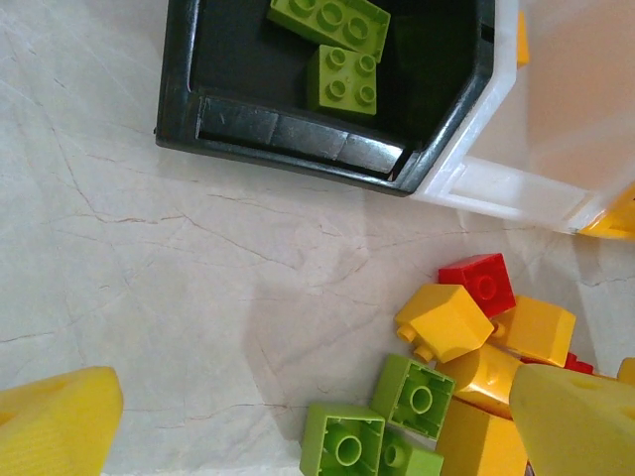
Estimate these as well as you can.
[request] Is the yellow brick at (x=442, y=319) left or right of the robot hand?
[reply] right
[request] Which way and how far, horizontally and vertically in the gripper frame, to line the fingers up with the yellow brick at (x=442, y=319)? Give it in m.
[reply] 0.065m to the right, 0.051m down
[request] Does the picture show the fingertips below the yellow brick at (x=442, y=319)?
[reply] yes
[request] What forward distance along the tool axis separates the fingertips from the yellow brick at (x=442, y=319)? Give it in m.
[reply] roughly 0.091m
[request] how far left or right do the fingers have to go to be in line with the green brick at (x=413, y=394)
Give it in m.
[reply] 0.049m to the right
